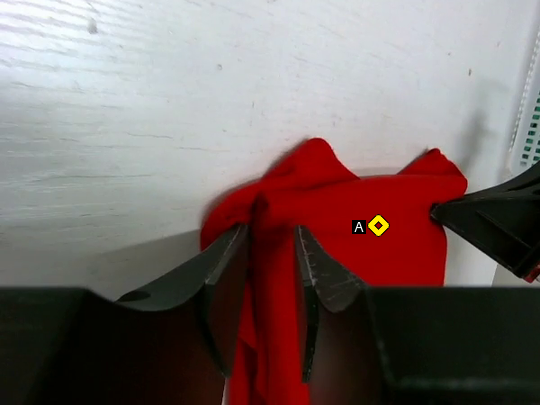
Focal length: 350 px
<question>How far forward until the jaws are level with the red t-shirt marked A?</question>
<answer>5 centimeters</answer>
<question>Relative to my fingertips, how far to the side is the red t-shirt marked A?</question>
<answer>right 7 centimeters</answer>
